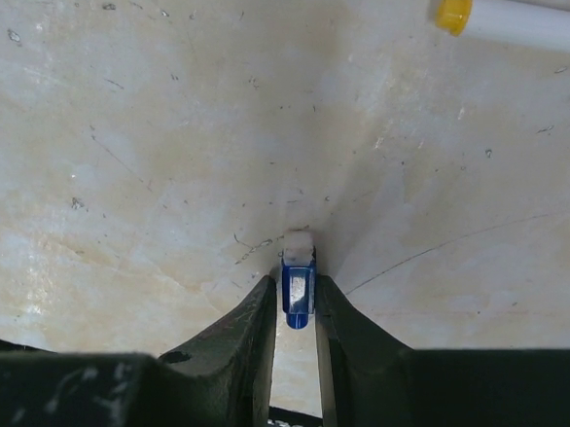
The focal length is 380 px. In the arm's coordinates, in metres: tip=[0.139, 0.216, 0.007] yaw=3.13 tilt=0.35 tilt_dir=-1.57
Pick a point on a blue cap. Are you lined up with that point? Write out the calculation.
Blue cap: pixel (297, 321)
Spot straight below the gripper: (296, 279)
Gap right in the picture ≈ 0.000 m
Gap up in the picture ≈ -0.013 m
Picture right, in the arm's axes = (cos(yaw), sin(yaw)) = (cos(3.13), sin(3.13)) = (-1.000, 0.012)
Picture up, in the arm's axes = (-sin(yaw), cos(yaw)) = (-0.012, -1.000)
Move = gap right · picture right + gap up · picture up = 0.000 · (-1.000, 0.012) + (-0.013) · (-0.012, -1.000) = (0.000, 0.013) m
Goal = tip + move = (0.139, 0.216) + (0.000, 0.013) = (0.139, 0.229) m
Distance to move = √(0.000² + 0.013²) = 0.013 m
Lined up (within 0.02 m)? 0.013 < 0.02, so yes
